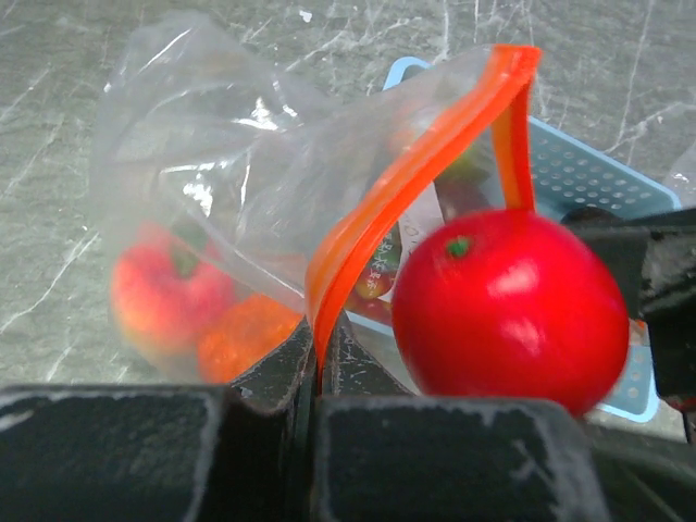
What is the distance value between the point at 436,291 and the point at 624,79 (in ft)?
1.733

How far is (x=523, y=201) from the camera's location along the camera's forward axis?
0.506 feet

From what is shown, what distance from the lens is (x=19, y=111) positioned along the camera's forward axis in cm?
32.2

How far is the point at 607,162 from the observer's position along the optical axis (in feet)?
1.215

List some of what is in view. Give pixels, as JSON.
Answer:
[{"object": "clear bag", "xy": [218, 186]}]

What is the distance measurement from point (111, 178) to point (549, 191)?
1.319ft

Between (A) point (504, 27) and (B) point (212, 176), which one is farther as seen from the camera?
(A) point (504, 27)

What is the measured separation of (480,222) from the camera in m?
0.148

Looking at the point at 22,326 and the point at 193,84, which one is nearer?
the point at 22,326

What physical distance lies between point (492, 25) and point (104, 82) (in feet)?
1.289

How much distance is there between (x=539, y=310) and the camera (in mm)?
128

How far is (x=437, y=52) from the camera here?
1.434 feet

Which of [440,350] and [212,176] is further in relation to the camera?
[212,176]

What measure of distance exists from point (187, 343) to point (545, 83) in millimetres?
455

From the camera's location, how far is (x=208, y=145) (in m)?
0.360

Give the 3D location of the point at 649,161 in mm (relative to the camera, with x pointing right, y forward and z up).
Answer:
(357, 496, 121)

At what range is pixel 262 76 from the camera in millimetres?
383

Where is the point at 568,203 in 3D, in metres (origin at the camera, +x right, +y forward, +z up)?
(0.230, 0.439, 0.062)
